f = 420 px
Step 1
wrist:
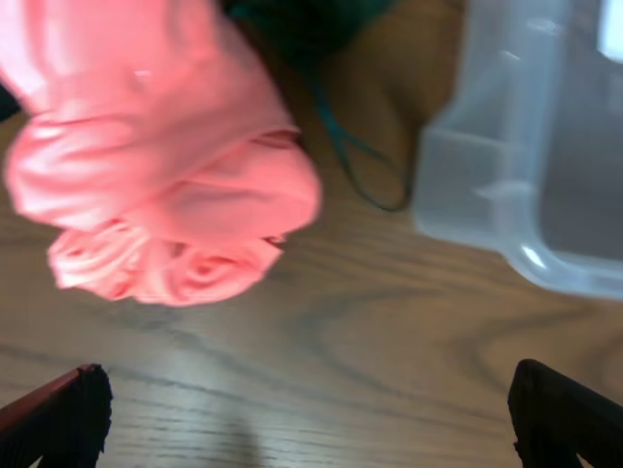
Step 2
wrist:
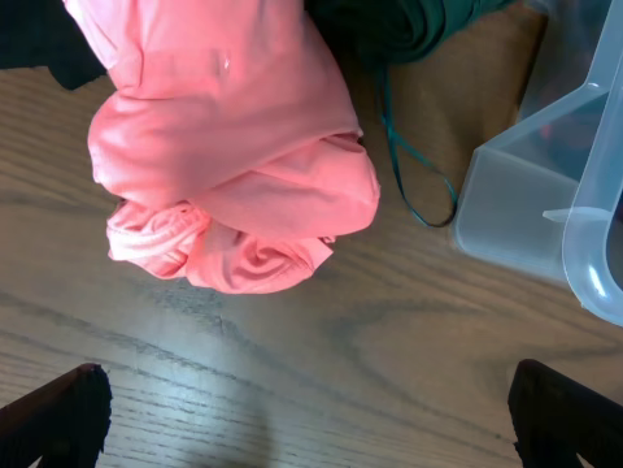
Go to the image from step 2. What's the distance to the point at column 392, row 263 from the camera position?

~273 millimeters

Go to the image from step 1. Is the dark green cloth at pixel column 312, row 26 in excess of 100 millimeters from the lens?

Yes

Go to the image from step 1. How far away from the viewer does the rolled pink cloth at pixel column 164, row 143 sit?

~208 millimeters

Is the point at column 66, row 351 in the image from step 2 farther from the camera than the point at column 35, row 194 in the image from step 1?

Yes

